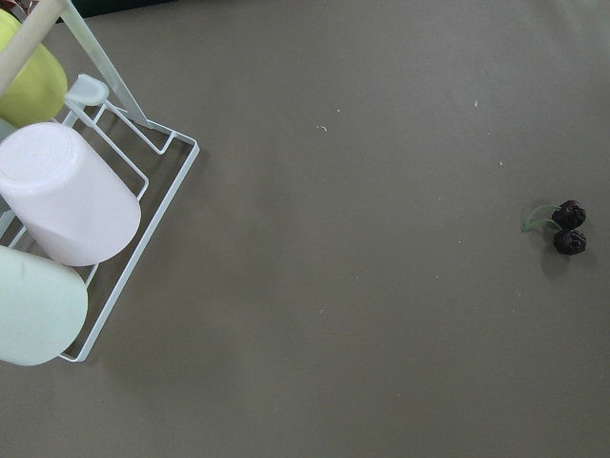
<question>Need depth of the spot at x=545, y=127 from the camera. Reply in plain English.</question>
<answer>The spot at x=545, y=127 lies at roughly 18.3 inches from the camera.</answer>
<question>How far from the camera would you say the spot at x=182, y=191 is? Reply in plain English.</question>
<answer>From the lens, the spot at x=182, y=191 is about 17.1 inches away.</answer>
<question>What depth would a depth sensor at the camera report for the spot at x=554, y=48? Reply in plain English.</question>
<answer>From the viewpoint of this photo, the spot at x=554, y=48 is 19.4 inches away.</answer>
<question>I need to know if the spot at x=526, y=77 is closer than 8 inches to the camera. Write 1 for yes and 0 for no.</question>
<answer>0</answer>
<question>Which is further off, the spot at x=12, y=277 or the spot at x=271, y=365? Reply in plain English.</question>
<answer>Depth comparison of the spot at x=12, y=277 and the spot at x=271, y=365: the farther is the spot at x=271, y=365.</answer>
